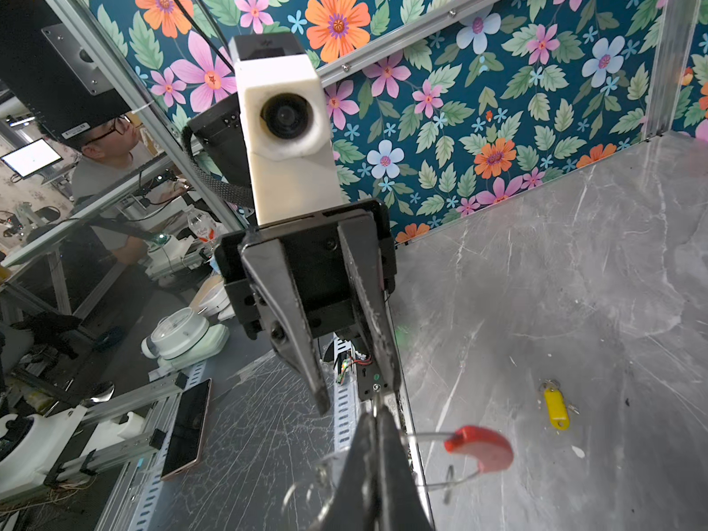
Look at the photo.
Behind pixel (452, 370), at a greater camera distance, sits pixel (665, 76), by 4 inches.
Seen from the camera, the grey marbled worktop at (619, 275) lies at a depth of 18 inches.
The distance from pixel (565, 429) to the grey marbled worktop at (619, 275) is 10 inches.
Of the pair pixel (119, 502) and the yellow plastic key tag at (556, 409), the one farther out is pixel (119, 502).
The camera is separated from pixel (136, 414) by 27 inches.
The 3D distance between the yellow plastic key tag at (556, 409) and pixel (119, 502) comes to 29 inches.
